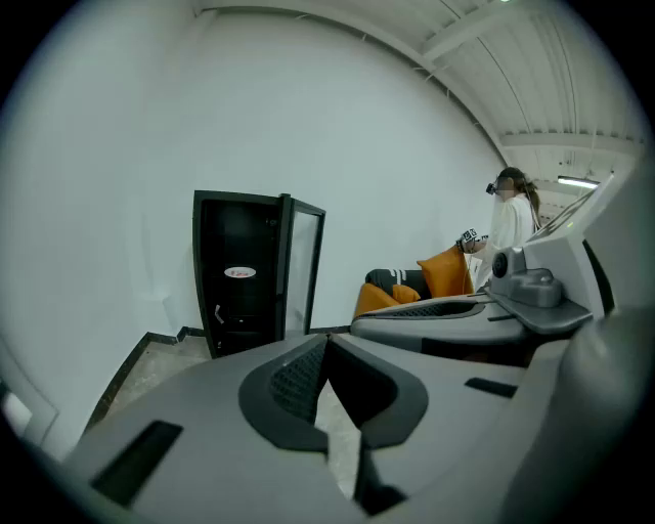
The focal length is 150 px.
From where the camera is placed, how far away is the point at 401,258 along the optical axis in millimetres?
1355

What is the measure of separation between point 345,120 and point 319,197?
0.635m

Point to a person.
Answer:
(512, 221)

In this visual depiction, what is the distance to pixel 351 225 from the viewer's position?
1124 mm

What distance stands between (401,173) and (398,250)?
673 millimetres

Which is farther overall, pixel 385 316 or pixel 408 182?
pixel 408 182

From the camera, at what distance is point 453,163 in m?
1.300

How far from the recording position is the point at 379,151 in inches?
40.77

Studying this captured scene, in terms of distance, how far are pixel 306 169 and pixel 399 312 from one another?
106.0 centimetres

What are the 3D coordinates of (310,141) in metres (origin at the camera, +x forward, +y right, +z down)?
(0.876, -0.116, -0.799)

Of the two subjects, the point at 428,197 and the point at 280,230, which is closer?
the point at 280,230

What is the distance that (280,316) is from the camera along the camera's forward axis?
67.1cm

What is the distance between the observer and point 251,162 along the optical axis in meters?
0.800

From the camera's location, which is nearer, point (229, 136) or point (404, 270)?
point (229, 136)

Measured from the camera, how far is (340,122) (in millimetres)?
891

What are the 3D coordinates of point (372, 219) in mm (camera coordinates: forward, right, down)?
(1162, 344, -329)

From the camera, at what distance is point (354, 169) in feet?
3.341

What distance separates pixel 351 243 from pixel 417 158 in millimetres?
1027
